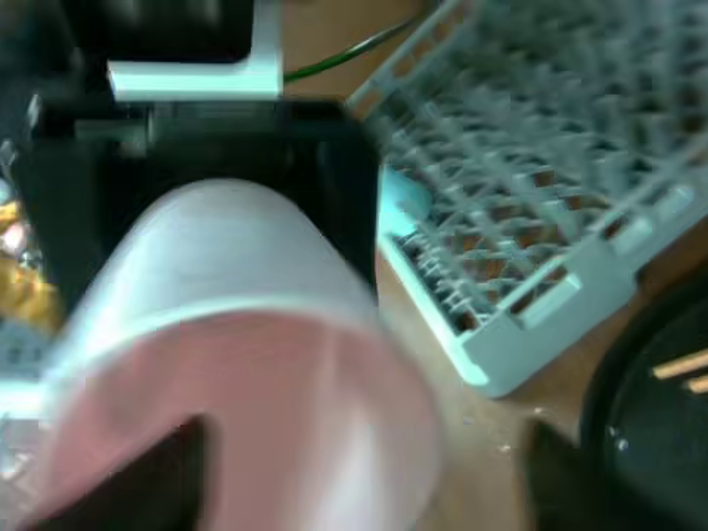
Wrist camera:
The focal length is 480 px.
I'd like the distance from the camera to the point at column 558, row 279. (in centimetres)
~39.8cm.
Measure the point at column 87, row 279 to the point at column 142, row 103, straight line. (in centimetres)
~6.0cm.
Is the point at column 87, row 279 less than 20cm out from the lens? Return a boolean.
True
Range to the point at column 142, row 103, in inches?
~5.9in.
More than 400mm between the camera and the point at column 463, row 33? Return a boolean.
True
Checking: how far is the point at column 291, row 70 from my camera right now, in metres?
~0.808m.
